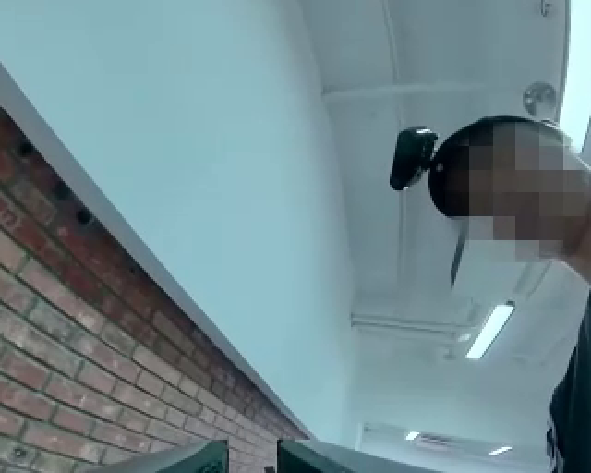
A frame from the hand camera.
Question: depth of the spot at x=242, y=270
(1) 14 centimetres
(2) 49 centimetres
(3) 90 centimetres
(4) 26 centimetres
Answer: 3

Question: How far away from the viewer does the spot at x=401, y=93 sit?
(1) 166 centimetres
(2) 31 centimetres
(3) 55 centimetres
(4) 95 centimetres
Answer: 1

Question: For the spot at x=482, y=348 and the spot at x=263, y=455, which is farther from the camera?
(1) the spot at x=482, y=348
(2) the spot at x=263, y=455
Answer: 1

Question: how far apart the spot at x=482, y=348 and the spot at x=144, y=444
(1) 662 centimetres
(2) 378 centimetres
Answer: 2

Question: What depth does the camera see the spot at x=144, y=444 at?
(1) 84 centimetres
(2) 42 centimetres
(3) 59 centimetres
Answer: 3

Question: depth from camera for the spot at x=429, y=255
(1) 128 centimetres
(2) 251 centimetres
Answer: 2

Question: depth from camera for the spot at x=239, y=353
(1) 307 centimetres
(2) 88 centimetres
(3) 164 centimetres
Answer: 2

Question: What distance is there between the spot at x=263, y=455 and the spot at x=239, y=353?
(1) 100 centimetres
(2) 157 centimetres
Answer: 1

